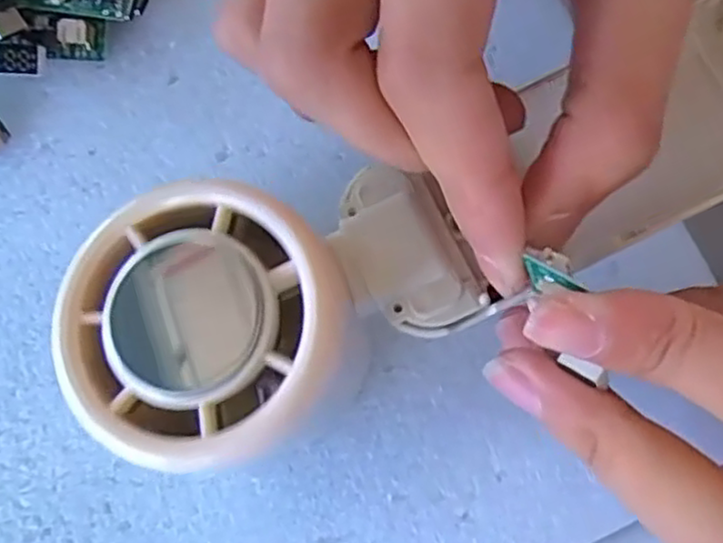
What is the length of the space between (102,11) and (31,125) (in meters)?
0.038

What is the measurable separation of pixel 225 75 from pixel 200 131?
0.71 inches

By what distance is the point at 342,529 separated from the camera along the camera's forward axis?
7.26 inches

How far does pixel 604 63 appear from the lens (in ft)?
0.422

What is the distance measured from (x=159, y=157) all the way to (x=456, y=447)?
111 mm

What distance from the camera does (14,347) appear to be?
0.193m

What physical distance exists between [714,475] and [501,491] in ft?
0.217

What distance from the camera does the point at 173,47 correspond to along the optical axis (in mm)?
206

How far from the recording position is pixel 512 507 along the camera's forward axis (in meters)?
0.183

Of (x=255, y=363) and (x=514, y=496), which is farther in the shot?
(x=514, y=496)

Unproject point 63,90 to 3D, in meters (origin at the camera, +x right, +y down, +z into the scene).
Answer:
(-0.084, -0.052, 0.204)

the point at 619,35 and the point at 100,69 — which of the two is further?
the point at 100,69

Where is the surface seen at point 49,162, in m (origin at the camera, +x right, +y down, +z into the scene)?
(-0.086, -0.030, 0.200)

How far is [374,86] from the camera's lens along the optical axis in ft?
0.409

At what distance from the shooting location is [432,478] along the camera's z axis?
0.185 metres

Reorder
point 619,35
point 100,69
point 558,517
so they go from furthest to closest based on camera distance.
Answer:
point 100,69
point 558,517
point 619,35

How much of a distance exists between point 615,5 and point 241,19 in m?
0.069

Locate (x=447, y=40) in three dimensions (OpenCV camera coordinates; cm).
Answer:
(1.4, -3.7, 11.3)

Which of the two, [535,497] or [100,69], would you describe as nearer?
[535,497]

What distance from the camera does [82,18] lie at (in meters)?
0.197

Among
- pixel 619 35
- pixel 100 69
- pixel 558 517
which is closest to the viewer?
pixel 619 35

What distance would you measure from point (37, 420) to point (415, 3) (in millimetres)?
145

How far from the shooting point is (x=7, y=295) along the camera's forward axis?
19.5cm
